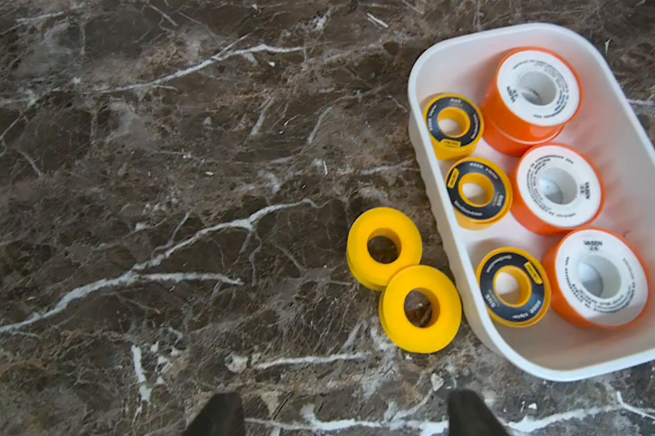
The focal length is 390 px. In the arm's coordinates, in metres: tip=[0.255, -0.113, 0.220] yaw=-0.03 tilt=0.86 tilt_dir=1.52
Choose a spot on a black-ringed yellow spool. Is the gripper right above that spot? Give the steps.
Black-ringed yellow spool: pixel (453, 120)
Where the gripper would land: (337, 377)
Offset right in the picture ≈ 0.107 m
Offset up in the picture ≈ 0.204 m
Picture right, in the arm's axes = (cos(yaw), sin(yaw)) = (cos(-0.03), sin(-0.03)) = (1.000, -0.030)
Picture up, in the arm's axes = (-sin(yaw), cos(yaw)) = (0.030, 1.000)
Move = offset right × picture right + offset up × picture up = 0.107 × (1.000, -0.030) + 0.204 × (0.030, 1.000) = (0.113, 0.201) m
Goal = tip + move = (0.255, -0.113) + (0.113, 0.201) = (0.368, 0.088) m
Distance to move = √(0.113² + 0.201²) = 0.231 m
Lined up (within 0.02 m)? 0.231 ≥ 0.02, so no
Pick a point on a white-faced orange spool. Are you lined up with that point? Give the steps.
White-faced orange spool: pixel (558, 187)
Where the gripper would land: (337, 377)
Offset right in the picture ≈ 0.188 m
Offset up in the picture ≈ 0.139 m
Picture right, in the arm's axes = (cos(yaw), sin(yaw)) = (cos(-0.03), sin(-0.03)) = (1.000, -0.030)
Picture up, in the arm's axes = (-sin(yaw), cos(yaw)) = (0.030, 1.000)
Move = offset right × picture right + offset up × picture up = 0.188 × (1.000, -0.030) + 0.139 × (0.030, 1.000) = (0.192, 0.133) m
Goal = tip + move = (0.255, -0.113) + (0.192, 0.133) = (0.447, 0.020) m
Distance to move = √(0.192² + 0.133²) = 0.234 m
Lined up (within 0.02 m)? 0.234 ≥ 0.02, so no
